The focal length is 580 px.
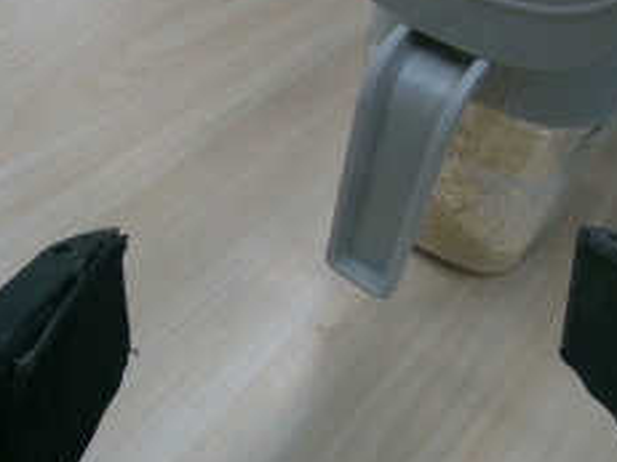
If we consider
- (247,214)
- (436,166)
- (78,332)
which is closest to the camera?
(78,332)

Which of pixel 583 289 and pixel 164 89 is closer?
pixel 583 289

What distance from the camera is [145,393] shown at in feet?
0.543

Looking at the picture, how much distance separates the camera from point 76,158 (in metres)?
0.220

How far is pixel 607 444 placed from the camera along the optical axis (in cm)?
16.6

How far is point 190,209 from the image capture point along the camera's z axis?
20.9 centimetres

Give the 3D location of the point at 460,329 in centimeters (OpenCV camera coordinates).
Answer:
(4.8, 3.1, 18.6)

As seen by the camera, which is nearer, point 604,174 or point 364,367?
point 364,367

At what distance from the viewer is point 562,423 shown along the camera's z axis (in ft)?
0.552

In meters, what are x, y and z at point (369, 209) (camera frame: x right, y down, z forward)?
(0.016, -0.006, 0.149)

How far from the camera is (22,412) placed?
0.065 metres

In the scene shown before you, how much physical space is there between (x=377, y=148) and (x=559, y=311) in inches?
3.87

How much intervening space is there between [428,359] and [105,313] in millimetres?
116

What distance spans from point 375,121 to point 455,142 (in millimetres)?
39

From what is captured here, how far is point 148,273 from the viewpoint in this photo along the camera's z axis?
191 millimetres

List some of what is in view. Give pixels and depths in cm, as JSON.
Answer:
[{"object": "container", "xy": [503, 182], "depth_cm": 16.4}]

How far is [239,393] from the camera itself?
16.7 cm
